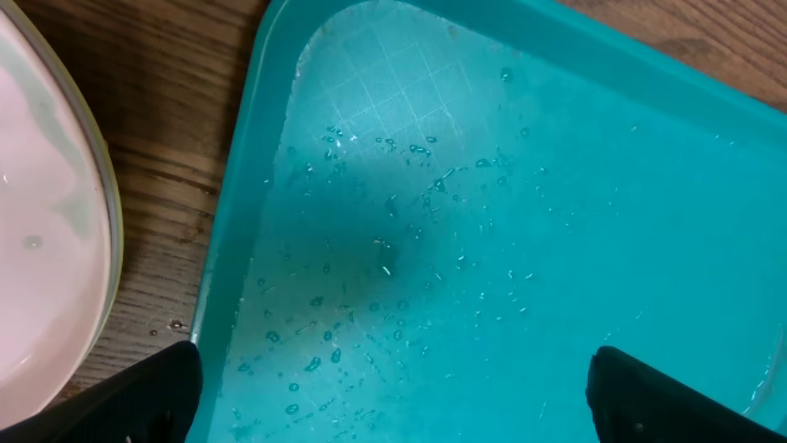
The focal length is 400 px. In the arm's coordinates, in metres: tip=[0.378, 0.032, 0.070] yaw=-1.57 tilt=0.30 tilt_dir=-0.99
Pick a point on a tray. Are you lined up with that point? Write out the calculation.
Tray: at (383, 85)
Spot straight below the gripper: (347, 251)
Gap right in the picture ~ 0.015 m
Gap up in the picture ~ 0.066 m
Picture right, in the arm's axes = (cos(yaw), sin(yaw)) = (cos(-1.57), sin(-1.57)) = (0.001, -1.000)
Picture up, in the arm's axes = (-sin(yaw), cos(yaw)) = (1.000, 0.001)
Move = gap right * picture right + gap up * picture up = 0.015 * (0.001, -1.000) + 0.066 * (1.000, 0.001) = (0.066, -0.015) m
Target = tip + move = (0.378, 0.032) + (0.066, -0.015) = (0.444, 0.017) m
Length of the move = sqrt(0.066**2 + (-0.015)**2) = 0.068 m
Lined up (within 0.02 m)? 0.068 >= 0.02, so no
